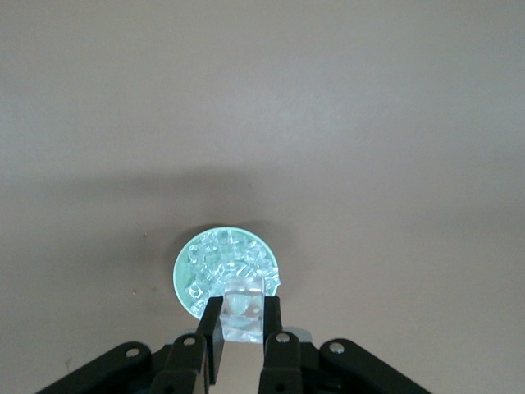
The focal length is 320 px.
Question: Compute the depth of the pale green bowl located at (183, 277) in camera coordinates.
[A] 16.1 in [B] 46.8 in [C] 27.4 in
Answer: A

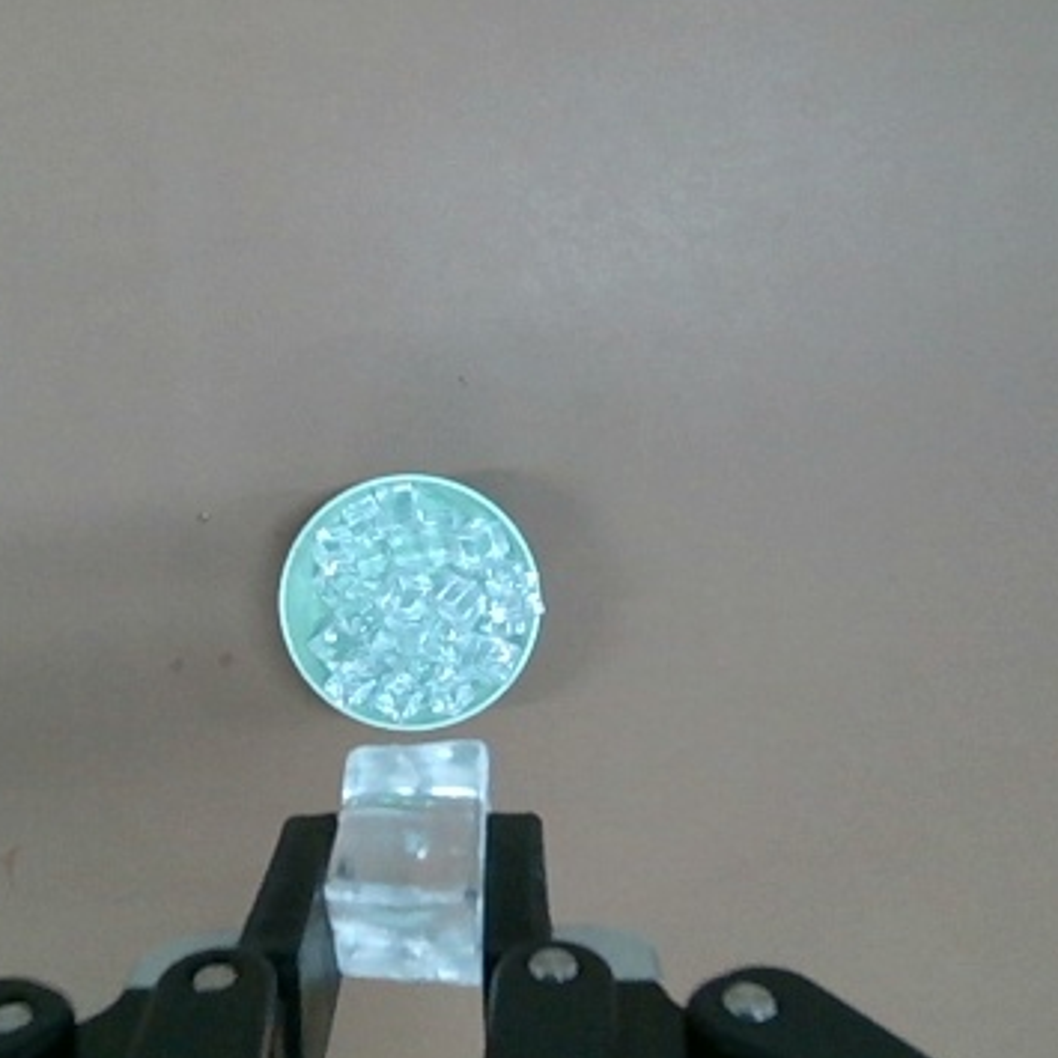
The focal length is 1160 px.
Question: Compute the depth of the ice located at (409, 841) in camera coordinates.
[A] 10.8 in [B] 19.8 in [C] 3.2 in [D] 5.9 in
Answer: D

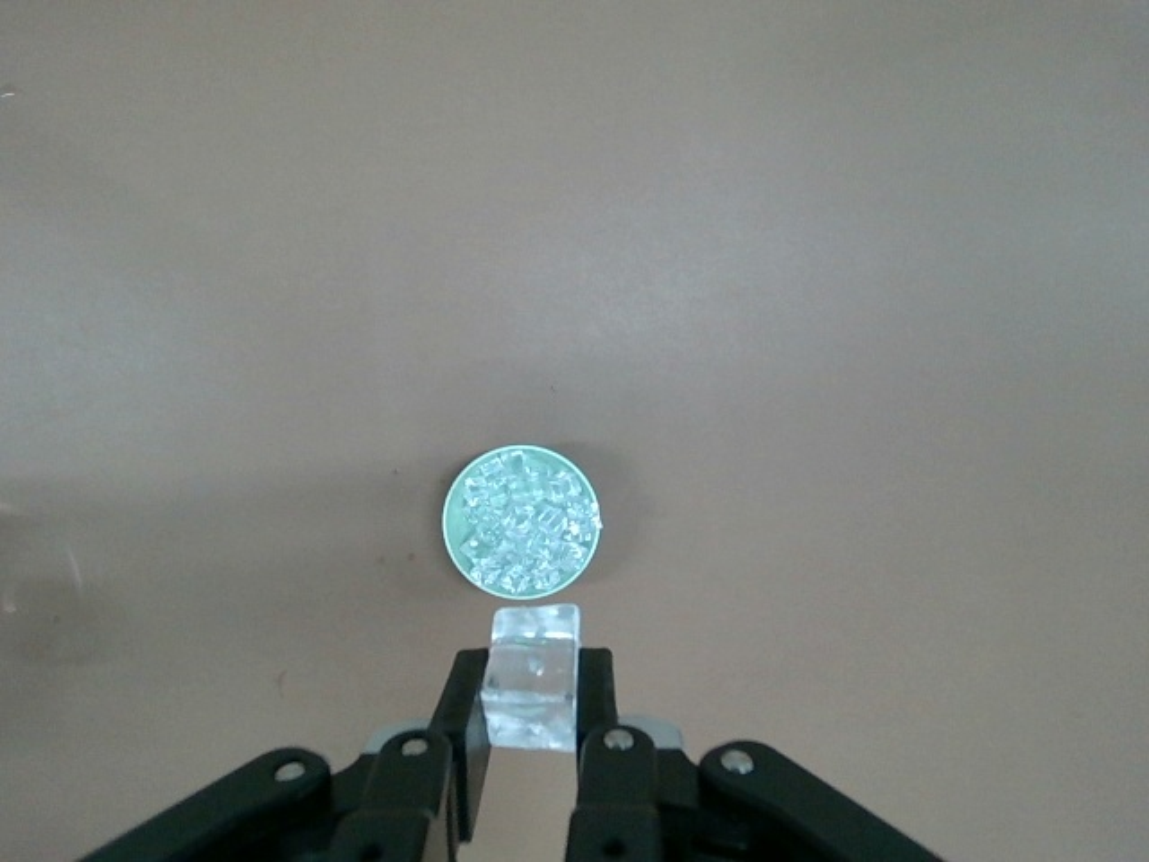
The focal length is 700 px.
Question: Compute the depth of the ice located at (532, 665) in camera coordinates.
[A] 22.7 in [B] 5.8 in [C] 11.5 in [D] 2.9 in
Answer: B

